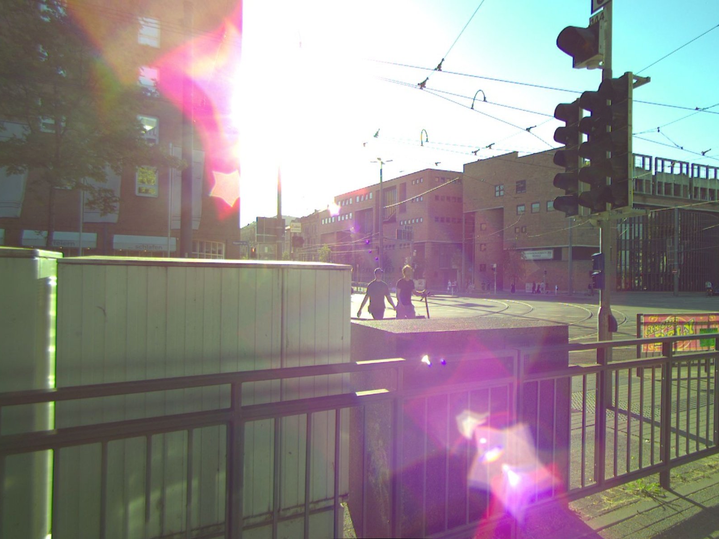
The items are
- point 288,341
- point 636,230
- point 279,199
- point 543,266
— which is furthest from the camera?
point 636,230

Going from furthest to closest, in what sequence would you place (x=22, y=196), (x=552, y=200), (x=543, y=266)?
(x=543, y=266) → (x=22, y=196) → (x=552, y=200)

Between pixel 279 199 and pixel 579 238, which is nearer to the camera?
pixel 279 199

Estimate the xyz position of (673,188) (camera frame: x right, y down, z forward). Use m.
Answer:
(51.51, -12.70, 69.54)

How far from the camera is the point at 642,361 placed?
26.0 feet

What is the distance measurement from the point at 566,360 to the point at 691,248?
7228 cm

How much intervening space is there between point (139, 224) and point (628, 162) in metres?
26.4

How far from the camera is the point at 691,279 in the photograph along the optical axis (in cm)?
6374

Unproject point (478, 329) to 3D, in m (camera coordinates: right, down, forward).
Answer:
(3.52, 1.72, 12.82)

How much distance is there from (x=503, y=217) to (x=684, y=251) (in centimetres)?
2677

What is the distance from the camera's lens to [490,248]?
72296mm

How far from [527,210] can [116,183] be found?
191 ft

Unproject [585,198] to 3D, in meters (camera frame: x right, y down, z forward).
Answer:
(2.54, -0.76, 4.84)

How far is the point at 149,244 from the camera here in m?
25.7

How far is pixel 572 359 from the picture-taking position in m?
8.45

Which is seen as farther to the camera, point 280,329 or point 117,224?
point 117,224

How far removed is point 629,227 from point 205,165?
60.6m

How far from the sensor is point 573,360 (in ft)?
27.2

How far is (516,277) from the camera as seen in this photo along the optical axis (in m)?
61.3

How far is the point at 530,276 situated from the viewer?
65.3m

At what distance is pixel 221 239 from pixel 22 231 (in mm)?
10342

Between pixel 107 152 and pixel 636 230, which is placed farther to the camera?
pixel 636 230

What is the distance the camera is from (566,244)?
54.2 meters
